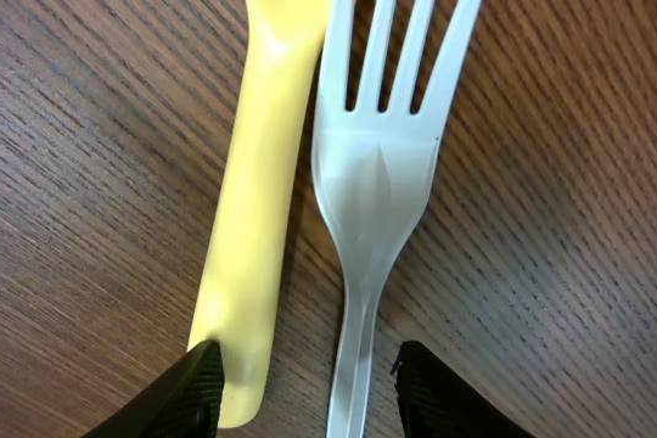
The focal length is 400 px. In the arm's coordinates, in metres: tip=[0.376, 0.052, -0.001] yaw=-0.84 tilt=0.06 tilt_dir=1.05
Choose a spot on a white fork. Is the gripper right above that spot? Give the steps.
White fork: at (375, 151)
Spot straight below the gripper: (311, 328)
Error right in the image ≈ 0.013 m
Error up in the image ≈ 0.049 m
Image right, in the arm's axes = (cos(yaw), sin(yaw)) = (cos(-0.84), sin(-0.84)) = (0.667, -0.745)
Image up, in the arm's axes = (-sin(yaw), cos(yaw)) = (0.745, 0.667)
Move = error right × image right + error up × image up = 0.013 × (0.667, -0.745) + 0.049 × (0.745, 0.667) = (0.045, 0.023) m
Goal = tip + move = (0.376, 0.052) + (0.045, 0.023) = (0.421, 0.075) m
Length of the move = √(0.045² + 0.023²) = 0.051 m
Lined up (within 0.02 m)? 0.051 ≥ 0.02, so no
